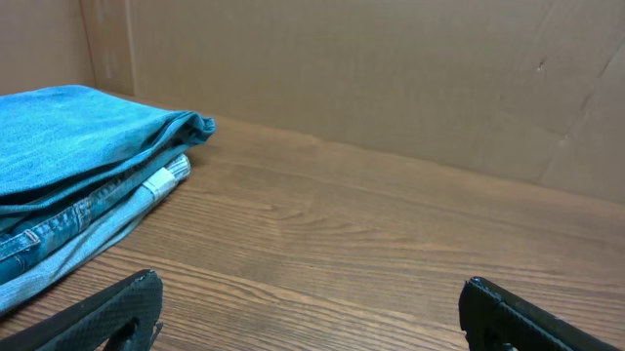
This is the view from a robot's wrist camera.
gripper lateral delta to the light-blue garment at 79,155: Left: 8.1 in
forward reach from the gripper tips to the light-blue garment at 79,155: 7.3 in
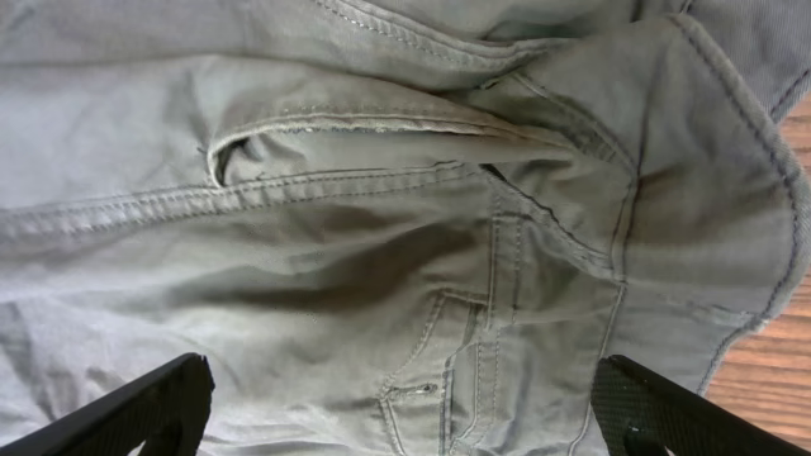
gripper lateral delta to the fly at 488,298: Right: 1.5 in
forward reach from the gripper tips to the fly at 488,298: 3.2 in
